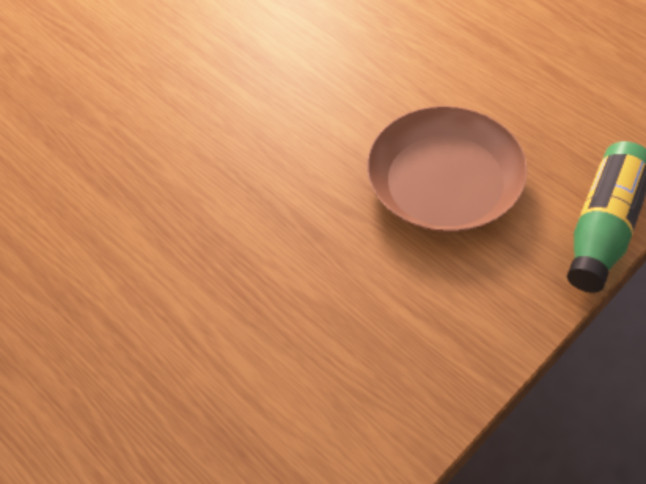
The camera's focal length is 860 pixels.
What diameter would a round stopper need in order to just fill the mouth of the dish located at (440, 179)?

0.135 meters

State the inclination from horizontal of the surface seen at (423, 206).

0 degrees

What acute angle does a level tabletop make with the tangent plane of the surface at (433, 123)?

47 degrees

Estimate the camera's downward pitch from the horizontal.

55 degrees

